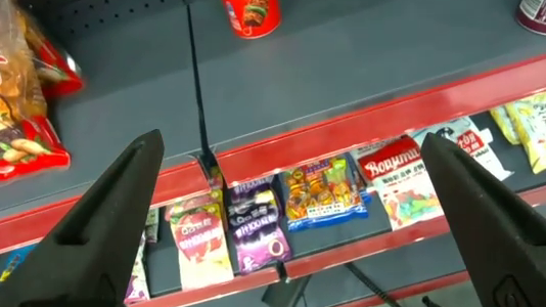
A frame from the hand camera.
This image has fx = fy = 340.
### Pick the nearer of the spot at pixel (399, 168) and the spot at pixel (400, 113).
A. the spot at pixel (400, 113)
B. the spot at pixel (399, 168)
A

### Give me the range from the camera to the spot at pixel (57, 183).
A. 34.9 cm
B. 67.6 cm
A

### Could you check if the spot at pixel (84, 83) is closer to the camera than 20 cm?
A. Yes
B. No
B

